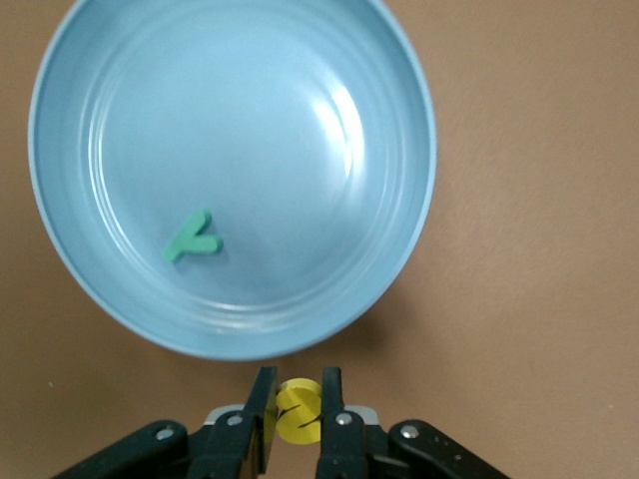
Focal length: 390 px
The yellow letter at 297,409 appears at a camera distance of 0.151 m.
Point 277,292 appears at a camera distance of 0.206 m.
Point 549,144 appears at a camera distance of 0.192 m.
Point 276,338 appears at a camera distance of 0.195 m.
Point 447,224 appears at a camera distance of 0.201 m.
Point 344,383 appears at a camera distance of 0.217 m.
